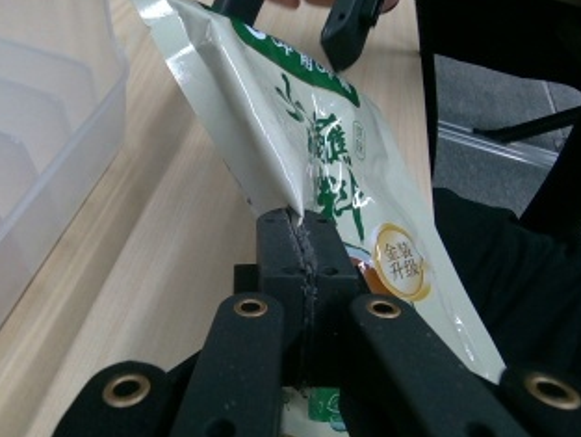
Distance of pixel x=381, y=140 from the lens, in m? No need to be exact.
0.19
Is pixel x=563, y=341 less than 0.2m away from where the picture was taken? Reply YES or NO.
NO
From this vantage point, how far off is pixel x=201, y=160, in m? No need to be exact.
0.23
